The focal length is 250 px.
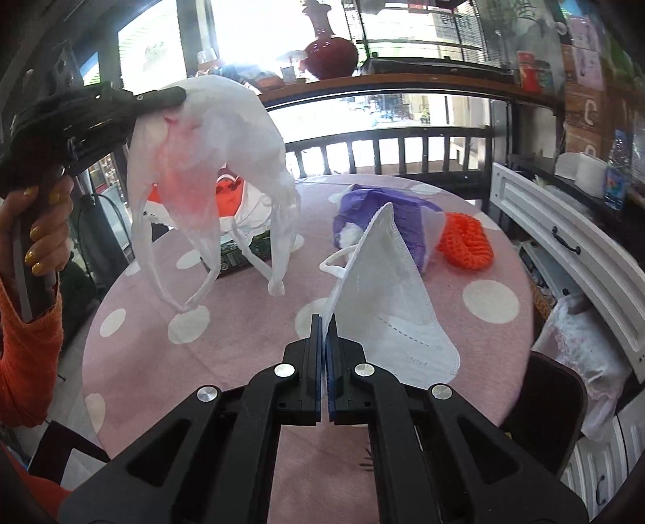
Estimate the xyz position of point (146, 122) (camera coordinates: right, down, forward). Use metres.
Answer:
(-0.135, -0.105, 0.130)

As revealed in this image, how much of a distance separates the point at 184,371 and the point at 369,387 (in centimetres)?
23.8

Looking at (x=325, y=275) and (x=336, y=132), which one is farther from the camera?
(x=336, y=132)

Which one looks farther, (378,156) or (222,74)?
(378,156)

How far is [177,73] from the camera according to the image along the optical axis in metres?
0.858

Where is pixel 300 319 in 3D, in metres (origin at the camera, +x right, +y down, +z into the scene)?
(-0.026, 0.063, 0.264)

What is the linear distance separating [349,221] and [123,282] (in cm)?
49.1

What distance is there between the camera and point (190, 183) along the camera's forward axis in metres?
0.156

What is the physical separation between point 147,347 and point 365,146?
50.58 inches

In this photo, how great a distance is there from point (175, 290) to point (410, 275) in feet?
1.178

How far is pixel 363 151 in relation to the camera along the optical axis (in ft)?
4.045

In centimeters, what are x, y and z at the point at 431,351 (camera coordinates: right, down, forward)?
(7.5, 6.3, 15.3)

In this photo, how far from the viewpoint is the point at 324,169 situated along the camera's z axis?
128.1 centimetres

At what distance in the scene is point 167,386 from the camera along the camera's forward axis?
0.666ft

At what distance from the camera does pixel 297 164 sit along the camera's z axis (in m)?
1.273

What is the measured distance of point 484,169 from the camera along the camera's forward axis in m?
1.177

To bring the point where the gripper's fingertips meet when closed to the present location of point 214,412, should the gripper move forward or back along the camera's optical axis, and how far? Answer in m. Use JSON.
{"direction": "back", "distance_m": 0.072}

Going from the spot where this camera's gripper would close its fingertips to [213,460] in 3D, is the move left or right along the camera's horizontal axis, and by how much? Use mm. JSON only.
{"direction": "left", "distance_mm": 32}

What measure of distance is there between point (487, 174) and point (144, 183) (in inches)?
62.71

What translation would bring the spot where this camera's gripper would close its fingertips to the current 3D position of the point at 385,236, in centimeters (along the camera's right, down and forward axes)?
(3.7, -5.2, 2.1)

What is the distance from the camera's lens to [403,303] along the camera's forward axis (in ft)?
0.516

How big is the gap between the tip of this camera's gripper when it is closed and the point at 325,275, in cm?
19.2

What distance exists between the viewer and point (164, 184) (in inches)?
5.80

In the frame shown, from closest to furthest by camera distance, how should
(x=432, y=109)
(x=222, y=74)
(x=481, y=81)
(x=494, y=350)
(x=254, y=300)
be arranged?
1. (x=494, y=350)
2. (x=254, y=300)
3. (x=481, y=81)
4. (x=222, y=74)
5. (x=432, y=109)

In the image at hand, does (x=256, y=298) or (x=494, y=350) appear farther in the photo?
(x=256, y=298)

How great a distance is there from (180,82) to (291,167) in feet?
3.934

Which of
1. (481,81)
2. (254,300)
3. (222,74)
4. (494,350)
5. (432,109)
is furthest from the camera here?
(432,109)
